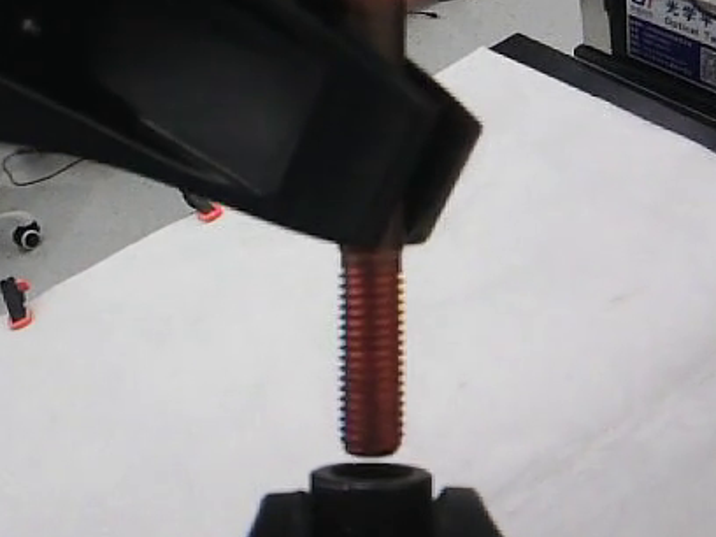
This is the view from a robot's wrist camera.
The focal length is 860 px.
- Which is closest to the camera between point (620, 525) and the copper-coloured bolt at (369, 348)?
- It looks like the copper-coloured bolt at (369, 348) is nearer.
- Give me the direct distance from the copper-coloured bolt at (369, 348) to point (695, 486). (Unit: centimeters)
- roughly 32.2 centimetres
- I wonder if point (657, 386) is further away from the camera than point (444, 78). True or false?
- false
